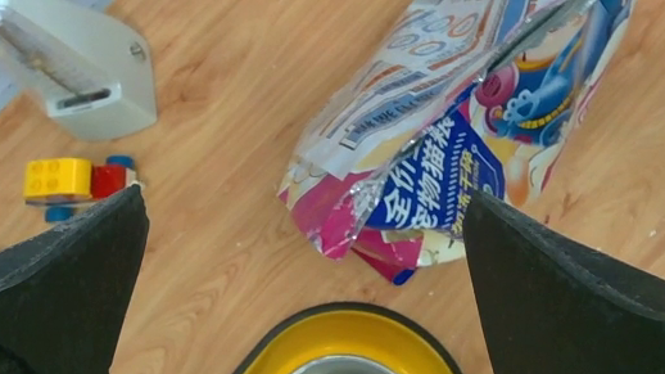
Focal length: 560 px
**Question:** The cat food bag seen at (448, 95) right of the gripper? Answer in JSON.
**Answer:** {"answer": true}

